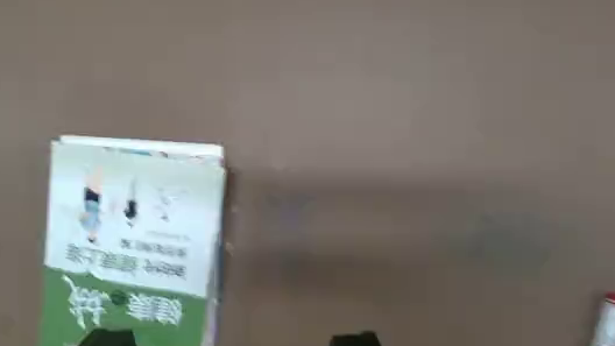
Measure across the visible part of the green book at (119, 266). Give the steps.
Real size: about 17.6 cm
Edge pixels: (45, 261), (219, 273)
Size in pixels = sqrt((219 - 45)^2 + (273 - 261)^2) = 174 px
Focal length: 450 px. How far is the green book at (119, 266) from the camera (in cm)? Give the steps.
Depth = focal length * real size / size in pixels = 450 * 17.6 / 174 = 45.5 cm
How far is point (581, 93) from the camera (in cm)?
40.2
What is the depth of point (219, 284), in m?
0.473
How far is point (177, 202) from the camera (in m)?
0.428
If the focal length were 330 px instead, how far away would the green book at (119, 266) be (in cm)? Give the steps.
Depth = focal length * real size / size in pixels = 330 * 17.6 / 174 = 33.4 cm
